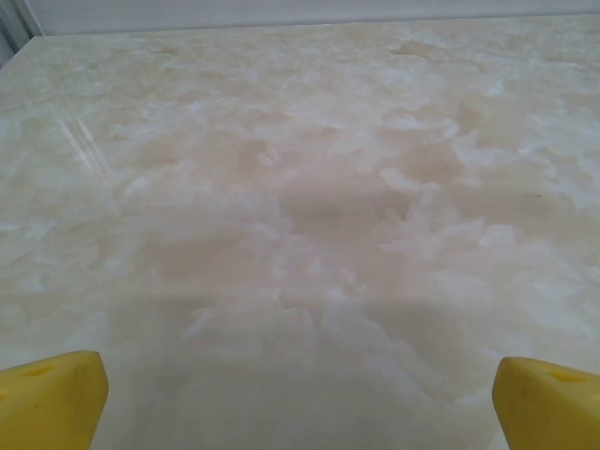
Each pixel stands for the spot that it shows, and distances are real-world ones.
* **distance from the spot at (x=200, y=188) to the spot at (x=492, y=375):** 177mm
* **the spot at (x=175, y=278) depth:** 191mm
* **depth of the spot at (x=492, y=375):** 153mm
* **nearer to lens (the spot at (x=209, y=413) / the spot at (x=306, y=9)):** the spot at (x=209, y=413)
* **the spot at (x=200, y=188) depth from viewpoint:** 232mm
* **larger camera distance the spot at (x=197, y=49) or the spot at (x=453, y=125):** the spot at (x=197, y=49)
* **3D dist the spot at (x=453, y=125) to the spot at (x=209, y=413):** 224mm
* **Distance (the spot at (x=306, y=9), the spot at (x=197, y=49)):** 128mm
